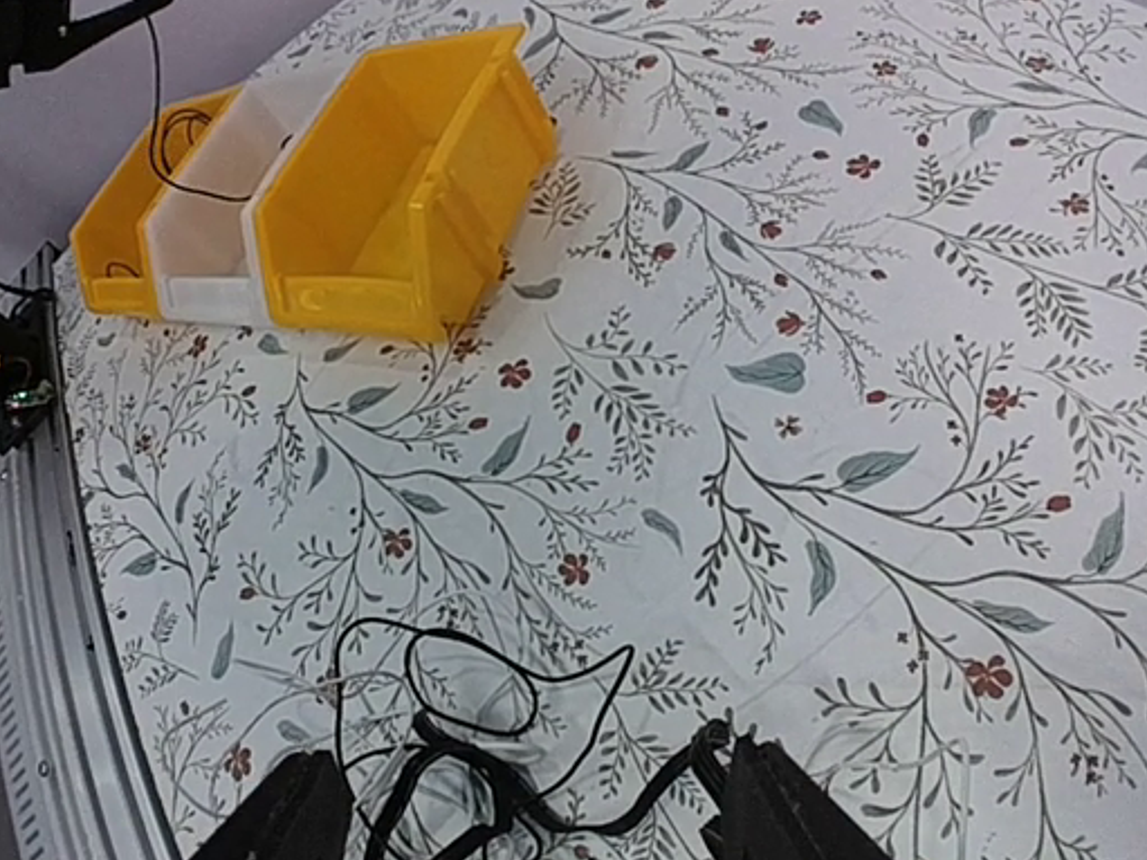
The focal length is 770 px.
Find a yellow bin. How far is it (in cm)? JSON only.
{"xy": [384, 221], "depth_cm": 46.5}
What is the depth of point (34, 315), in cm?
64.6
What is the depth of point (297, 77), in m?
0.478
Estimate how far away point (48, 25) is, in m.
0.306
